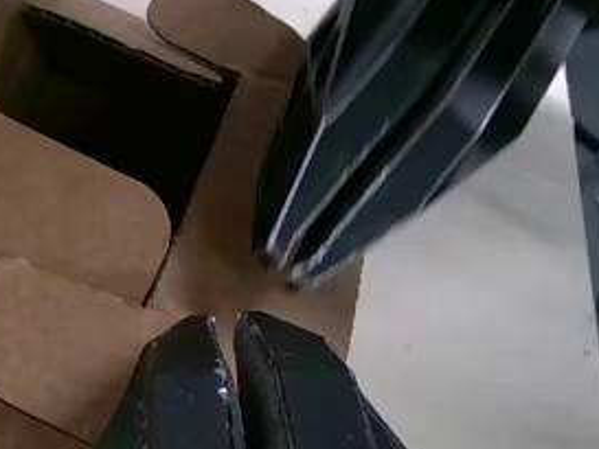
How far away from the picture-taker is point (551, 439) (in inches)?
10.06

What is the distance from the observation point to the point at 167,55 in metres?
0.14

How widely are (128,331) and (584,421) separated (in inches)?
8.15

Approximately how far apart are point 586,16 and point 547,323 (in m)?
0.17

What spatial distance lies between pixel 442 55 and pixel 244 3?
38 millimetres

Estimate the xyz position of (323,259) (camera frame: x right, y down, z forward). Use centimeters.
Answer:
(0.3, 0.5, 11.1)

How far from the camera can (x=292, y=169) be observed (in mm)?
111

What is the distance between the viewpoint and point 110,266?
0.337 ft

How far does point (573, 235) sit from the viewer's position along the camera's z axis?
1.108 ft

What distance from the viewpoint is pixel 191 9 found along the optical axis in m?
0.14

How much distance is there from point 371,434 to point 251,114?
73 millimetres

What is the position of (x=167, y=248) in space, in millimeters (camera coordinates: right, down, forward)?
(-17, 3, 109)

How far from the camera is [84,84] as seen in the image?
0.14 metres

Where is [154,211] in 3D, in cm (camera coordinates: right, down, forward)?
(-1.8, -0.2, 10.8)

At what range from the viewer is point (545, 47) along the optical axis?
0.14 metres

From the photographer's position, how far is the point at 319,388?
0.07 m

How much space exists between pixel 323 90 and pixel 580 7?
1.88 inches
